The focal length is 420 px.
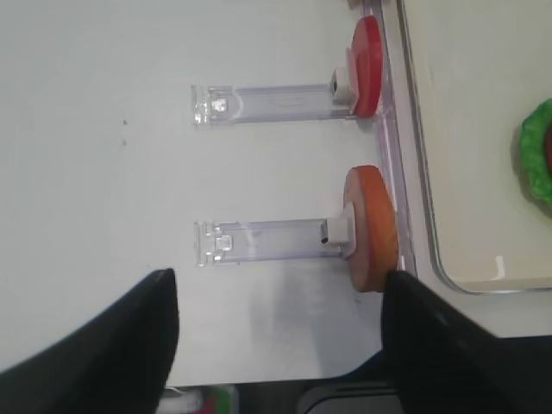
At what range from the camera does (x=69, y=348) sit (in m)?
0.08

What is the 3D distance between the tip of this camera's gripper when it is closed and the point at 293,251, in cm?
24.2

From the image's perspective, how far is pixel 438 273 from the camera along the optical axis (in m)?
0.36

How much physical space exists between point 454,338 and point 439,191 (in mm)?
318

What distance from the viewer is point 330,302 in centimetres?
35.2

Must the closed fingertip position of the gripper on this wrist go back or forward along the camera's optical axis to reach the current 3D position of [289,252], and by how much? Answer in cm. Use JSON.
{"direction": "forward", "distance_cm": 23.9}

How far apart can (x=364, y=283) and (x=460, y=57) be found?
0.25 meters

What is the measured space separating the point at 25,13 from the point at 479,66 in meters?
0.44

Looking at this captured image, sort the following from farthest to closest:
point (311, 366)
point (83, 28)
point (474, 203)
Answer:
point (83, 28) > point (474, 203) > point (311, 366)

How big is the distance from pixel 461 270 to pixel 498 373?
32.0 centimetres

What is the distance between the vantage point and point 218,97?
0.39 m

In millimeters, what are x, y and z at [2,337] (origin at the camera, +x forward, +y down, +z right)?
(342, 120, -221)

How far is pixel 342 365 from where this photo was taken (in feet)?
1.12

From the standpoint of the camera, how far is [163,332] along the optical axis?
105mm

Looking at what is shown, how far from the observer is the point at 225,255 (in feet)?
1.18

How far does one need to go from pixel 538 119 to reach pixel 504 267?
131 mm

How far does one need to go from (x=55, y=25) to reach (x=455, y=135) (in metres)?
0.39

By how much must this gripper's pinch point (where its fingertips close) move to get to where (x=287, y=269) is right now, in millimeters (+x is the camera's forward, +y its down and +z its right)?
(236, 41, 8)

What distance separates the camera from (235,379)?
33.8 centimetres

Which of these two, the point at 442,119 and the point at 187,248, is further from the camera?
the point at 442,119

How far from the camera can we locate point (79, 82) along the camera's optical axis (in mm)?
394

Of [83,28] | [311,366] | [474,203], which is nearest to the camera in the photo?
[311,366]

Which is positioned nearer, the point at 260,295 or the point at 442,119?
the point at 260,295

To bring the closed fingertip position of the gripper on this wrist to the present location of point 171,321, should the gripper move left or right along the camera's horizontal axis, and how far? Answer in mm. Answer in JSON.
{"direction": "left", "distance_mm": 29}

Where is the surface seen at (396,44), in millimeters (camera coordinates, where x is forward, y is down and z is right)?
(406, -137, 114)

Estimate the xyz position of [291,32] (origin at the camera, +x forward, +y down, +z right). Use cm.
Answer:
(41.1, -15.1, 1.4)
